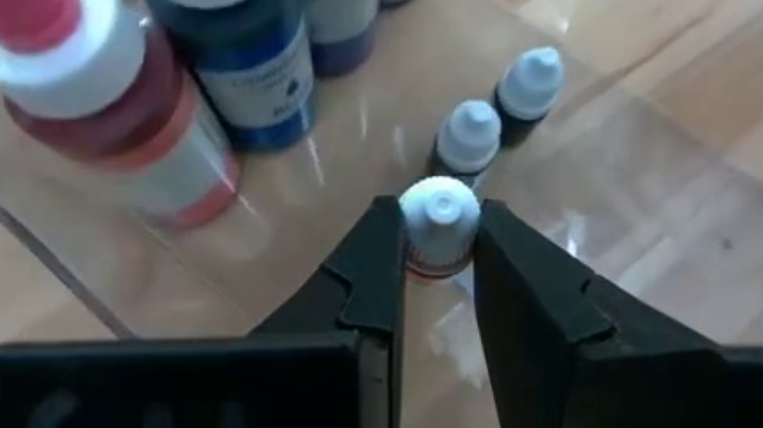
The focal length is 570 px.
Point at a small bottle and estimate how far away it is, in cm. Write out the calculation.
Pixel: (527, 90)
Edge pixels: (505, 74), (545, 114)
Span in pixels = √((545 − 505)² + (114 − 74)²) = 57 px
Actual span ≈ 1.8 cm
Distance = focal length × actual span ÷ span in pixels = 570 × 1.8 ÷ 57 = 18.0 cm
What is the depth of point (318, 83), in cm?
20.9
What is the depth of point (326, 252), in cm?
18.7
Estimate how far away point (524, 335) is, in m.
0.07
